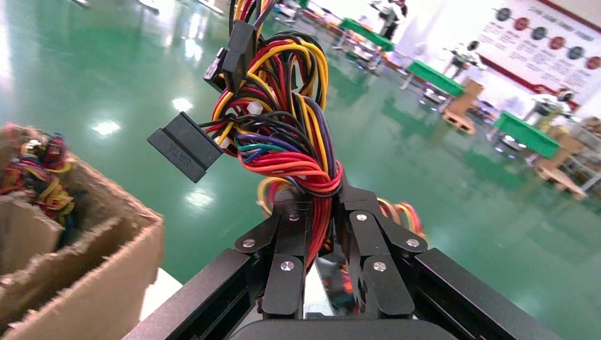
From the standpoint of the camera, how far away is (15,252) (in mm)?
386

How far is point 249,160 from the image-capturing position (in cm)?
12.9

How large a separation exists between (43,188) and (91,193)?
53 mm

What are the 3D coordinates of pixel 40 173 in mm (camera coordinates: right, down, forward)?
(-313, 0, 366)

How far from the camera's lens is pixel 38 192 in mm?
380

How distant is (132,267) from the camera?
1.254 feet

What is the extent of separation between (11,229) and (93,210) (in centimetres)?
8.6

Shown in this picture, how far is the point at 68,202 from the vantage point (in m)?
0.41

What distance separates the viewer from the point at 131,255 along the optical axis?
365mm

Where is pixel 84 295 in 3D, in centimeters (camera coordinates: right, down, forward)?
(-22.3, 12.5, 31.3)

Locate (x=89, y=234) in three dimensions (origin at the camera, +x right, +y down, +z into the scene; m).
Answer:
(-0.265, 0.076, 0.382)

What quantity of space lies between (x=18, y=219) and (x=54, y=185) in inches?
2.26

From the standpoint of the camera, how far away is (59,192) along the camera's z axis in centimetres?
39.3

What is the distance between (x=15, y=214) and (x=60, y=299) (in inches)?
6.53

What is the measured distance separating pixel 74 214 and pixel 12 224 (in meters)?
0.06

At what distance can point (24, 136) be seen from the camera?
426 millimetres

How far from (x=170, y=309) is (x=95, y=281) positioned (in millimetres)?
318

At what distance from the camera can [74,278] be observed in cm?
38.3
